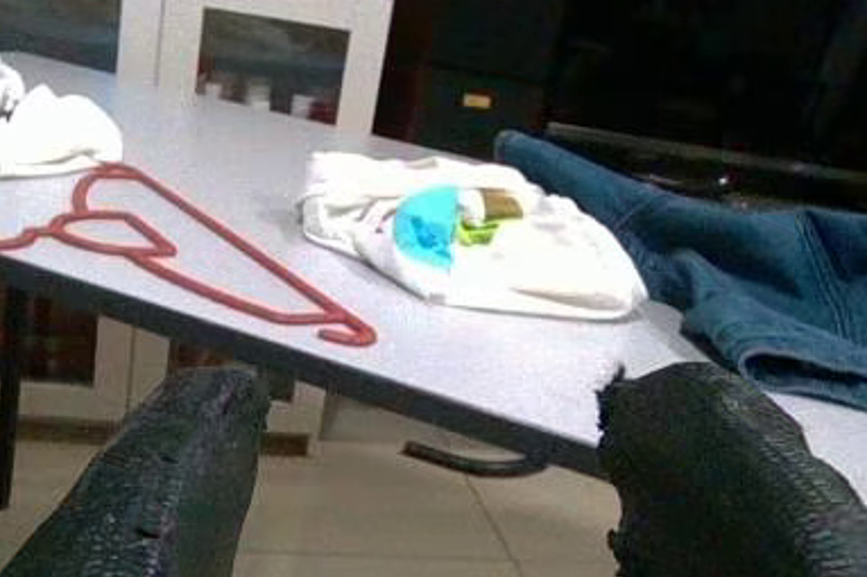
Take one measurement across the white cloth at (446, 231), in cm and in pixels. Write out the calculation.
Real span ≈ 22.6 cm
Opposite edges: (300, 211), (628, 256)
Span in pixels = √((628 - 300)² + (256 - 211)²) = 331 px
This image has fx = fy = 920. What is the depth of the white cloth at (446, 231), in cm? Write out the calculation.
Depth = focal length × real span / span in pixels = 920 × 22.6 / 331 = 62.8 cm
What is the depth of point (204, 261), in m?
0.56
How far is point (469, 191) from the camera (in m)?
0.64
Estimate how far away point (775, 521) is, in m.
0.07
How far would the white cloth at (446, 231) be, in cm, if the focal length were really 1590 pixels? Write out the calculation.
Depth = focal length × real span / span in pixels = 1590 × 22.6 / 331 = 108.6 cm
